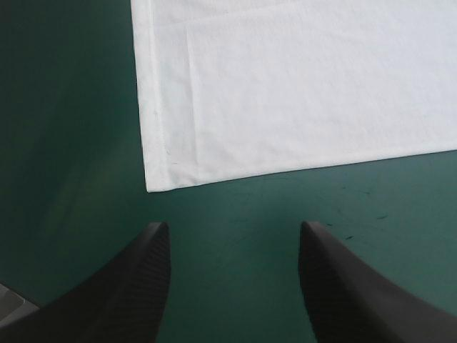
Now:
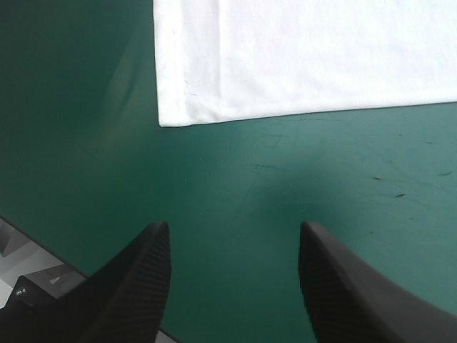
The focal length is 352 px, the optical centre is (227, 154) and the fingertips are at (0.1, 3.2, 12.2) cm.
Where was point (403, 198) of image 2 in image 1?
[351, 239]
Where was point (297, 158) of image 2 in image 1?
[264, 211]
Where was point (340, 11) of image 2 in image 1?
[288, 93]
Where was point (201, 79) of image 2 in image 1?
[180, 151]
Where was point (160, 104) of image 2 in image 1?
[146, 173]
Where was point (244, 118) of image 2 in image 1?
[218, 181]
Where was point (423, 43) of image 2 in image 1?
[354, 116]
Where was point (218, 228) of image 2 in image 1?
[203, 277]
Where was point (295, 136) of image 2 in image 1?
[261, 194]
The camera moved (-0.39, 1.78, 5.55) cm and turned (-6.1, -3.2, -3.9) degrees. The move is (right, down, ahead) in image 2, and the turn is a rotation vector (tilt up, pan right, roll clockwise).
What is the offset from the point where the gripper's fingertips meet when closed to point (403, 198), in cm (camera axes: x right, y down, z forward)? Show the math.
In image 1: (351, 239)
Lens distortion: small
With the camera's turn undone = (351, 239) rotated by (6.1, 3.2, 3.9) degrees = (366, 210)
Parallax in x = 366 - 403 = -37 px
Pixels from centre = 366 - 227 = 139 px
Depth = (focal length * move right - pixels from centre * move ahead) / parallax = (352 * (-0.39) - 139 * 5.55) / (-37) = (-137.28 - 771.45) / (-37) = -908.73 / (-37) = 24.6 cm
Right of the camera: about 12.1 cm
Down from the camera: about 3.0 cm
Offset = (right, down, depth) - fingertips = (12.1, 3.0, 24.6) - (0.1, 3.2, 12.2) = (12.0, -0.2, 12.4) cm
Between the fingers? no
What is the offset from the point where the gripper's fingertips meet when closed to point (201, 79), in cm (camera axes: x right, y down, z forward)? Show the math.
In image 1: (180, 151)
Lens distortion: small
With the camera's turn undone = (180, 151) rotated by (6.1, 3.2, 3.9) degrees = (201, 111)
Parallax in y = 111 - 79 = 32 px
Pixels from centre = 111 - 154 = -43 px
Depth = (focal length * move down - pixels from centre * move ahead) / parallax = (352 * 1.78 - (-43) * 5.55) / 32 = (626.56 - (-238.65)) / 32 = 865.21 / 32 = 27.0 cm
Right of the camera = (x - centre x) * depth / focal length = (201 - 227) * 27.0 / 352 = -2.0 cm
Down from the camera = (y - centre y) * depth / focal length = (79 - 154) * 27.0 / 352 = -5.8 cm
Offset = (right, down, depth) - fingertips = (-2.0, -5.8, 27.0) - (0.1, 3.2, 12.2) = (-2.1, -9.0, 14.8) cm
Between the fingers? no
